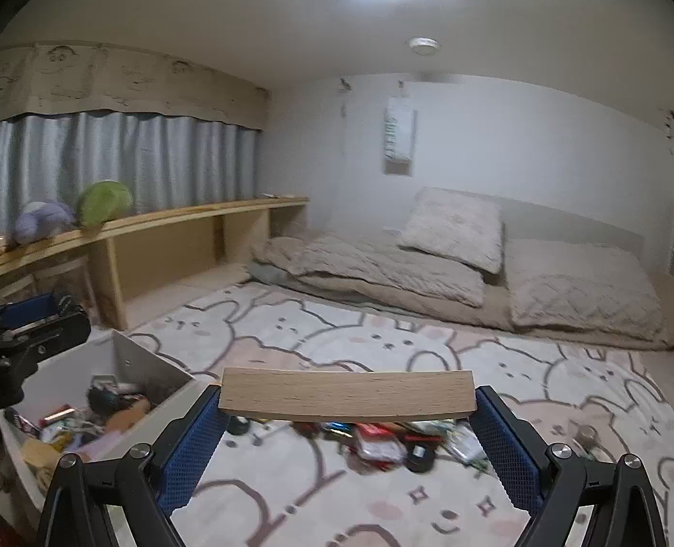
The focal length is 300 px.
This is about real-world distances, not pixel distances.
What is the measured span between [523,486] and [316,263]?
38.40 inches

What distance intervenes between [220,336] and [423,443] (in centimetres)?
55.4

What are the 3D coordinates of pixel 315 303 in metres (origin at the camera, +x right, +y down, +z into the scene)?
(-0.068, 0.097, 0.947)

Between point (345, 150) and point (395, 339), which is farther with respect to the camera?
point (345, 150)

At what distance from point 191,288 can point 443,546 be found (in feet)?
3.354

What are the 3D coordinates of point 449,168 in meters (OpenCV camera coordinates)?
(0.482, -0.470, 1.179)

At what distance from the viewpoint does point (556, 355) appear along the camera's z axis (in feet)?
2.070

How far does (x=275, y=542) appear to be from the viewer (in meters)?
0.232

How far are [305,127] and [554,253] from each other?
4.184 feet

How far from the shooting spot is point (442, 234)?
3.330 ft

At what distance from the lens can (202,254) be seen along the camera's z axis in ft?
3.920

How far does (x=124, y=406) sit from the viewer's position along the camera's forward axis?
34.0cm

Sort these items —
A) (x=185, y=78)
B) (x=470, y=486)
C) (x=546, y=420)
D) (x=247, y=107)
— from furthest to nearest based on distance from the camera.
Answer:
(x=247, y=107) → (x=185, y=78) → (x=546, y=420) → (x=470, y=486)

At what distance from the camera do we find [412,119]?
43.38 inches

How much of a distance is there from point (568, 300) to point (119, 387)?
120.5 cm

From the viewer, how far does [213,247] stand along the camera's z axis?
4.114 feet

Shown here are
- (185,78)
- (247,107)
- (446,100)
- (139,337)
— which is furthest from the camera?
(247,107)

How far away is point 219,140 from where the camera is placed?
1.216 meters

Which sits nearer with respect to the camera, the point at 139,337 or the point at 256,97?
the point at 139,337

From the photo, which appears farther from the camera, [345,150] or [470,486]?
[345,150]

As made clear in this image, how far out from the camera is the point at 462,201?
1.082 metres

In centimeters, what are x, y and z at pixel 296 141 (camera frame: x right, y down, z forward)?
(-21.3, -69.2, 142.6)

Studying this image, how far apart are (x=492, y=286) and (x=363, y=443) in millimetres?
808
